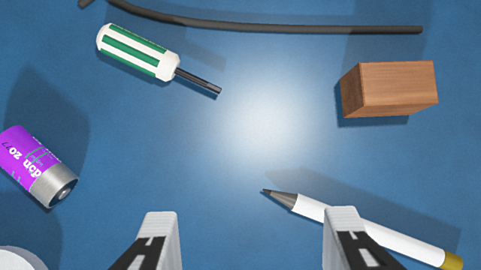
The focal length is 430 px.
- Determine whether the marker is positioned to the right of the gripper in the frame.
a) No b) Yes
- b) Yes
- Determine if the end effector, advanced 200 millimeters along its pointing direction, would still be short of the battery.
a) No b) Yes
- a) No
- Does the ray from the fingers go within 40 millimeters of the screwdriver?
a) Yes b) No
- b) No
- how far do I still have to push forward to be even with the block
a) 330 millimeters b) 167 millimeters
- b) 167 millimeters
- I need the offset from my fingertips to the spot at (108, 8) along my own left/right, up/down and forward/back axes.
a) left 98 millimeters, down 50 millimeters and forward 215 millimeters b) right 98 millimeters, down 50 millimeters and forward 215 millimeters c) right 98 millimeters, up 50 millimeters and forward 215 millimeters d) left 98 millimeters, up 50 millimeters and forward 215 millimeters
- d) left 98 millimeters, up 50 millimeters and forward 215 millimeters
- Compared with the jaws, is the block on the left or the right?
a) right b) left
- a) right
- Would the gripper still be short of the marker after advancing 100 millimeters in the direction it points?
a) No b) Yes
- b) Yes
